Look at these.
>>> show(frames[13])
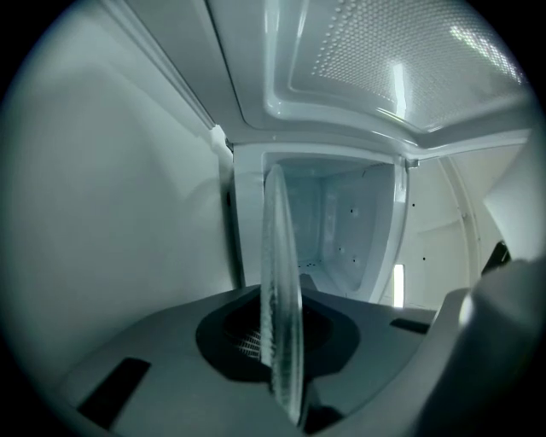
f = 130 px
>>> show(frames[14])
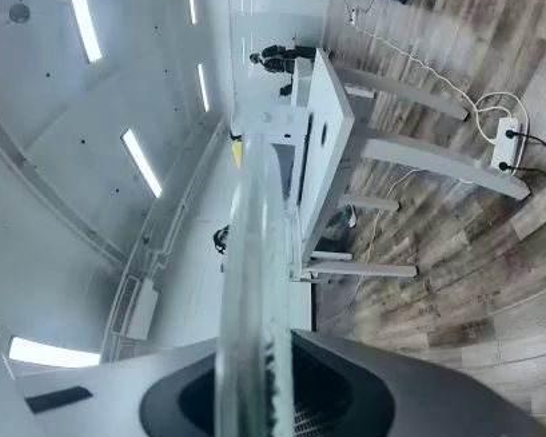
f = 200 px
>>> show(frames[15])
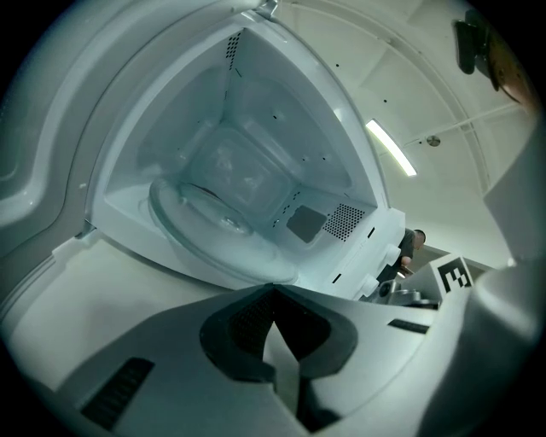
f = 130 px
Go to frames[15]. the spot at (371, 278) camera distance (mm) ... 194
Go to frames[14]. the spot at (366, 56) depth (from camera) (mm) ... 1726
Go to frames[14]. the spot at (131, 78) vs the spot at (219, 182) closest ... spot at (131, 78)
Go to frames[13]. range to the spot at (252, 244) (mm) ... 138
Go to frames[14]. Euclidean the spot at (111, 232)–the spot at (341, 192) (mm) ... 3751
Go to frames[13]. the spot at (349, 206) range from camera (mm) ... 270
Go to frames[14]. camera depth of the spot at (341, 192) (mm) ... 527
